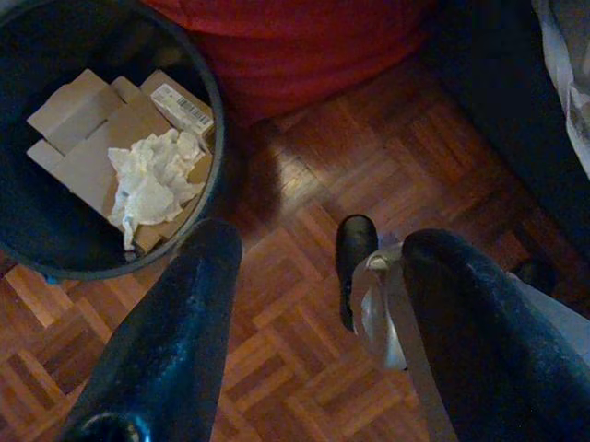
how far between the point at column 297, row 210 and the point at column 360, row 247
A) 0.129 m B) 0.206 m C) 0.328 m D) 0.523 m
A
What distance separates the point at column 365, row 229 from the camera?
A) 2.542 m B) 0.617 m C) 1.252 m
B
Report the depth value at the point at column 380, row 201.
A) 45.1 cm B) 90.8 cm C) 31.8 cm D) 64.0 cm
D
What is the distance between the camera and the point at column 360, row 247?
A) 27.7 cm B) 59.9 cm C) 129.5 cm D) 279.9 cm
B
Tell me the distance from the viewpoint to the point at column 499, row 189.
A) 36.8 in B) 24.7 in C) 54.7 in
B
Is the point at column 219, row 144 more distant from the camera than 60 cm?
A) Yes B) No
B
